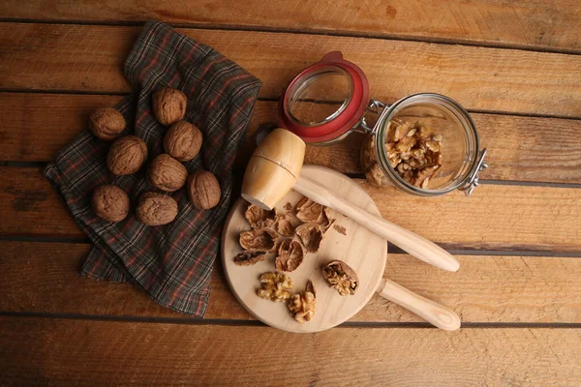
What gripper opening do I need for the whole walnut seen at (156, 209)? 0.039 meters
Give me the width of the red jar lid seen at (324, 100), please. 0.089 meters
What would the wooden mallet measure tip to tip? 0.215 meters
